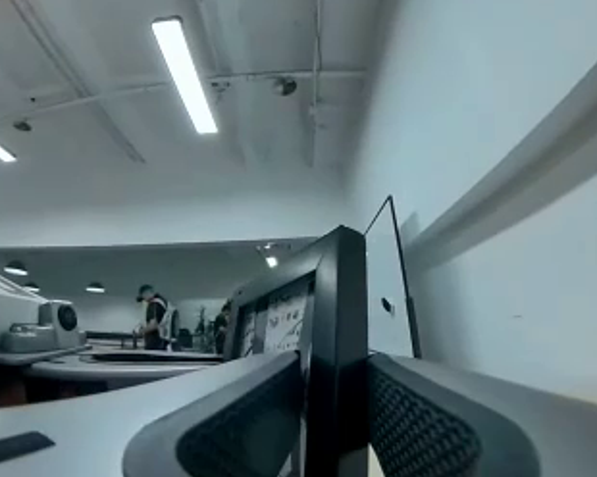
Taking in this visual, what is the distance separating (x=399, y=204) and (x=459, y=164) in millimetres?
774

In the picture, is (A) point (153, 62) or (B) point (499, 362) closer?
(B) point (499, 362)

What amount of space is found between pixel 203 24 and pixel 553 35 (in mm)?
2475

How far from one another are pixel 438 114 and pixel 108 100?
324.4 cm

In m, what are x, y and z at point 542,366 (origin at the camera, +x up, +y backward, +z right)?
(-0.500, -0.812, 0.869)

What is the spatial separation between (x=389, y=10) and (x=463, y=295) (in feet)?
6.259

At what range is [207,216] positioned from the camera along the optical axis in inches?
146.64

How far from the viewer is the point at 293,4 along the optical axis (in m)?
1.846

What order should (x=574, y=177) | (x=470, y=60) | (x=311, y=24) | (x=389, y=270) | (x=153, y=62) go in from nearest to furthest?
(x=574, y=177)
(x=470, y=60)
(x=389, y=270)
(x=311, y=24)
(x=153, y=62)

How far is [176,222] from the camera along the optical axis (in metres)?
3.709

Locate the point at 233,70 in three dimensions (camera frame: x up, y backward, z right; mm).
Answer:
(1507, -2366, -619)

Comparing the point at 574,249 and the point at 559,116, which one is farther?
the point at 574,249

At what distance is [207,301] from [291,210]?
7.143 feet

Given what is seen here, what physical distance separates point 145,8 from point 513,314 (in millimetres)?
3153

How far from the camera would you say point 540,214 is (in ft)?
2.646

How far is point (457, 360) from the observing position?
1481mm

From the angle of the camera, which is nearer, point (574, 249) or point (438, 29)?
point (574, 249)

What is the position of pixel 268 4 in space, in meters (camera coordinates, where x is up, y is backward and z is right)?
(1.803, -1.850, -0.283)

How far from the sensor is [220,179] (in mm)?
3811

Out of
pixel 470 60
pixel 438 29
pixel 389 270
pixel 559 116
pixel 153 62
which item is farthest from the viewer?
pixel 153 62

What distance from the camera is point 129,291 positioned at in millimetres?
4670

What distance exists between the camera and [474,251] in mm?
1261

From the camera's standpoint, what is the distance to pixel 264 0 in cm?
181.6
